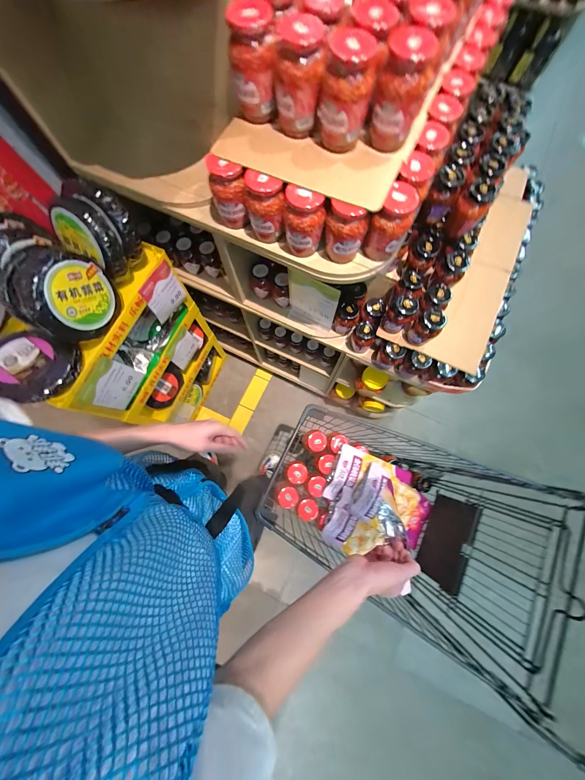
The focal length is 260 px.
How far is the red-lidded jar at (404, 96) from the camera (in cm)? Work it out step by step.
Edges: (421, 26), (384, 153)
Physical size ≈ 21.2 cm
Apparent size = √((421 − 384)² + (153 − 26)²) = 132 px
Depth = focal length × physical size ÷ apparent size = 260 × 21.2 ÷ 132 = 41.8 cm
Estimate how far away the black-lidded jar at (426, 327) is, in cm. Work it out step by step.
Edges: (441, 310), (412, 345)
Physical size ≈ 11.9 cm
Apparent size = √((441 − 412)² + (345 − 310)²) = 45 px
Depth = focal length × physical size ÷ apparent size = 260 × 11.9 ÷ 45 = 68.8 cm
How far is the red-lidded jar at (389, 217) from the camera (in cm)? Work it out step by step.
Edges: (410, 184), (372, 260)
Physical size ≈ 16.4 cm
Apparent size = √((410 − 372)² + (260 − 184)²) = 85 px
Depth = focal length × physical size ÷ apparent size = 260 × 16.4 ÷ 85 = 50.2 cm
